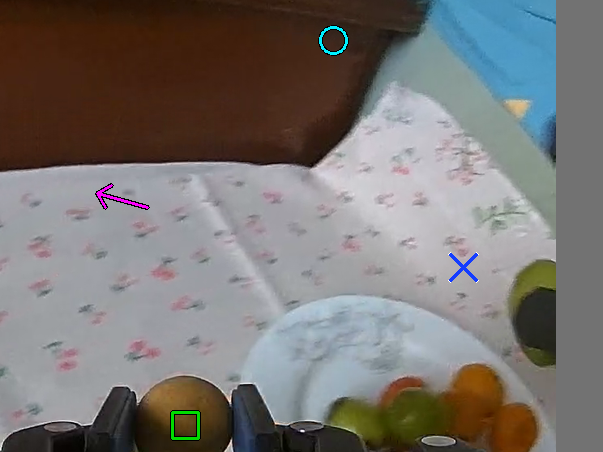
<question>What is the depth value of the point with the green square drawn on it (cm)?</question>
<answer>13.5</answer>
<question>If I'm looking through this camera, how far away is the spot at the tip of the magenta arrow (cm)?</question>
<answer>40.0</answer>
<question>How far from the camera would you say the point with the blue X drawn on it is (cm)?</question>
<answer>44.0</answer>
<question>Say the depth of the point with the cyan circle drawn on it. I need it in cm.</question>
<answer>45.5</answer>
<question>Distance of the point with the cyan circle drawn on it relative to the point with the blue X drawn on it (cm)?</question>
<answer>19.8</answer>
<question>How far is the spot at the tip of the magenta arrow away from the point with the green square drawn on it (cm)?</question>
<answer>29.2</answer>
